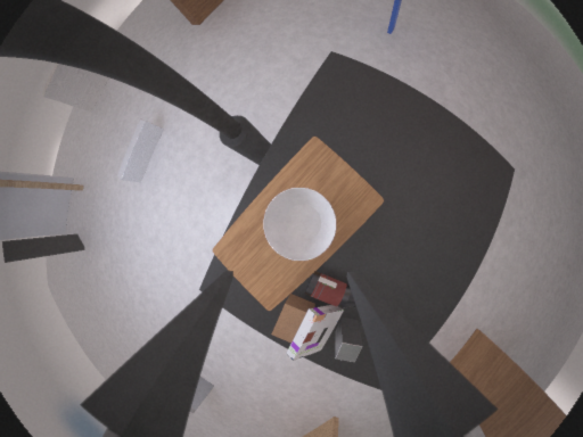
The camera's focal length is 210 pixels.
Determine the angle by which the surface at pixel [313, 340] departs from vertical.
38 deg
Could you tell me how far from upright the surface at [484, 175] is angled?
90 deg
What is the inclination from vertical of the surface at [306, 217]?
90 deg
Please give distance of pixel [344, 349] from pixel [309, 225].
28.6 cm
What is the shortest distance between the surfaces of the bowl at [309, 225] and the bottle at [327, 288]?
4.3 cm
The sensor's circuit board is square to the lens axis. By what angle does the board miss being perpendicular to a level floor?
79 deg
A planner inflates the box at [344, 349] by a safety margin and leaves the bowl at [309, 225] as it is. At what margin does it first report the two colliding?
18.0 cm
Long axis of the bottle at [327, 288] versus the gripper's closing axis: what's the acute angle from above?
22 deg
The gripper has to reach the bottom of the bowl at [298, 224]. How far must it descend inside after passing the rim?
6.1 cm
